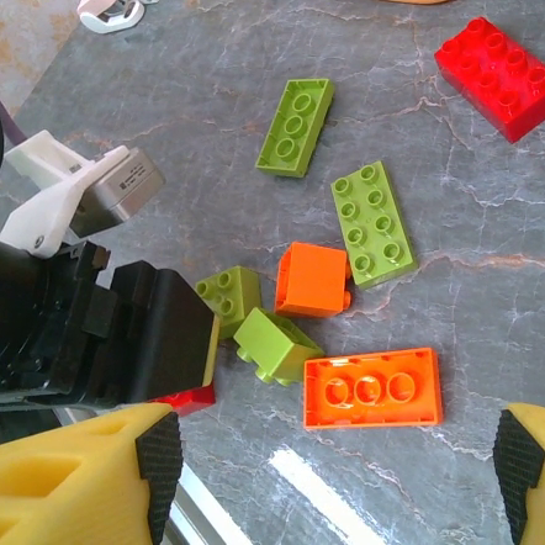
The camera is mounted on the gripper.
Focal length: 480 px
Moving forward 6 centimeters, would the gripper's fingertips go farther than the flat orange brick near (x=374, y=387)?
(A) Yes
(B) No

B

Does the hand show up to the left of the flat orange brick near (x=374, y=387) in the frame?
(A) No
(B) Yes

B

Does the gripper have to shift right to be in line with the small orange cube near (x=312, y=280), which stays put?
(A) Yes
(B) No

B

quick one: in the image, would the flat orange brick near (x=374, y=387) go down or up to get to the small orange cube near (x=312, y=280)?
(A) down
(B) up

B

